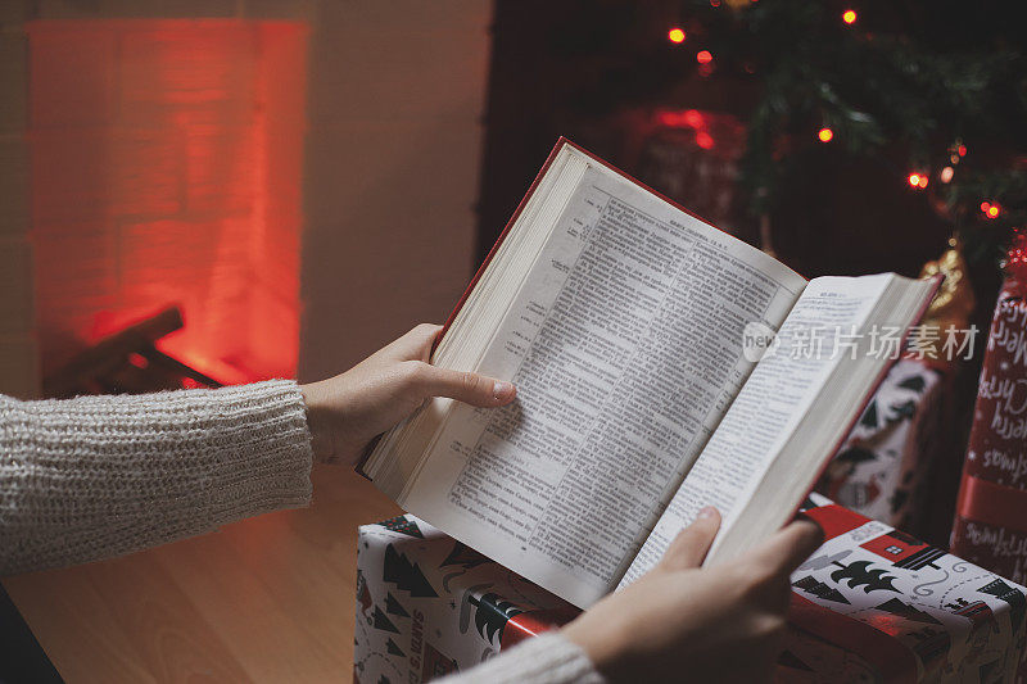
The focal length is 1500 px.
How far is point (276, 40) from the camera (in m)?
1.23
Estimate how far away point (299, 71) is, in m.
1.20
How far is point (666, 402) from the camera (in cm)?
67.4
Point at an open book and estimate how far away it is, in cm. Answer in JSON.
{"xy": [638, 385], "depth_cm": 67.5}
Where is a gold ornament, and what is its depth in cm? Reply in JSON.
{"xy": [948, 298], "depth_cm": 106.9}
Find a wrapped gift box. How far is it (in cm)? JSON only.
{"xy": [892, 447], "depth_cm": 100.7}
